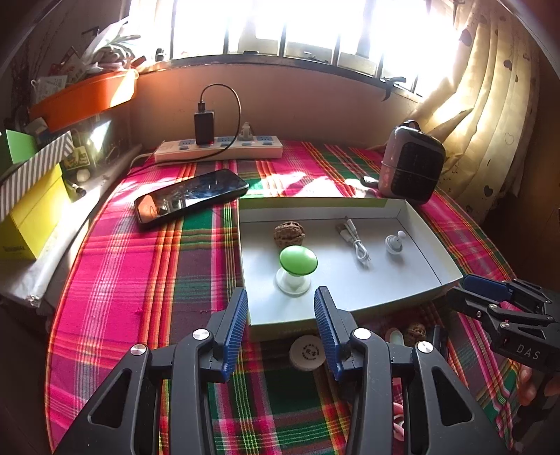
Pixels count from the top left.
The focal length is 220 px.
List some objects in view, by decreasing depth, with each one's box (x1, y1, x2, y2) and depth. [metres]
1. small white plastic object: [238, 122, 253, 141], 0.398 m
2. white power strip: [154, 136, 283, 162], 0.386 m
3. black charger: [194, 100, 214, 146], 0.339 m
4. black smartphone: [134, 169, 249, 227], 0.250 m
5. small white plastic object: [385, 230, 407, 254], 0.235 m
6. shallow white box: [239, 197, 462, 341], 0.231 m
7. small white plastic object: [275, 267, 311, 296], 0.191 m
8. green and white knob: [275, 245, 318, 296], 0.179 m
9. small white plastic object: [289, 335, 326, 372], 0.136 m

